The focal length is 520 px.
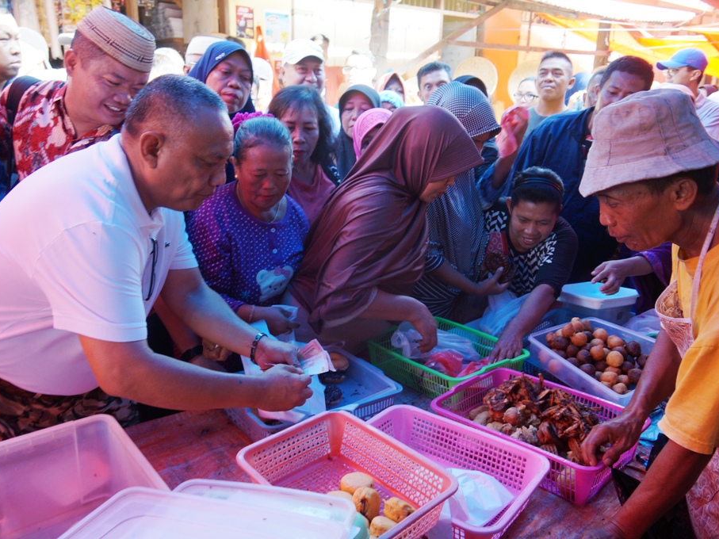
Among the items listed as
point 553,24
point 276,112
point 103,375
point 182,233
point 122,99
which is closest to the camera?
point 103,375

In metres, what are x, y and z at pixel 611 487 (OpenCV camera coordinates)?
(0.81, 0.71, 1.67)

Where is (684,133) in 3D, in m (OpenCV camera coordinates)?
(0.78, -0.33, 1.24)

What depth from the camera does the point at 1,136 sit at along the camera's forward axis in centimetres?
242

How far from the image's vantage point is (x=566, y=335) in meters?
2.52

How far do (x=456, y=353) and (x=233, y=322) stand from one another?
3.50 feet

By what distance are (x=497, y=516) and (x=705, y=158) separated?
1078mm

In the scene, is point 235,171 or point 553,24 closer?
point 235,171

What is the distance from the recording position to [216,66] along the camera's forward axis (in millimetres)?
2846

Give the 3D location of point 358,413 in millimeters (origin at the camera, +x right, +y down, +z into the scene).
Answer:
(-3, 539, 1954)

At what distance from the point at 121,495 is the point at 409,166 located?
1832 mm

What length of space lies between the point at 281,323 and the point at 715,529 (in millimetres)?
1560

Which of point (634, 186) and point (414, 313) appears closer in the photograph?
point (634, 186)

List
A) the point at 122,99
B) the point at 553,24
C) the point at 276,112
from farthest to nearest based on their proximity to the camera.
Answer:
the point at 553,24
the point at 276,112
the point at 122,99

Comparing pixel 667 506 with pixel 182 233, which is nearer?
pixel 667 506

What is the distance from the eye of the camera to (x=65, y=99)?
2170mm

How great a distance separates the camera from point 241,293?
224 cm

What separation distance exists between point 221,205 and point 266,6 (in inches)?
274

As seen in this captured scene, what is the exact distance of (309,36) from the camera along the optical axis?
8.63 metres

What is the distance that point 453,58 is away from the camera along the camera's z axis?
1122cm

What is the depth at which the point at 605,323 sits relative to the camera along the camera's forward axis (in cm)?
268

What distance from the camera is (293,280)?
2.45m

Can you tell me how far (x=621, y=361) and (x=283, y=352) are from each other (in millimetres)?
1520
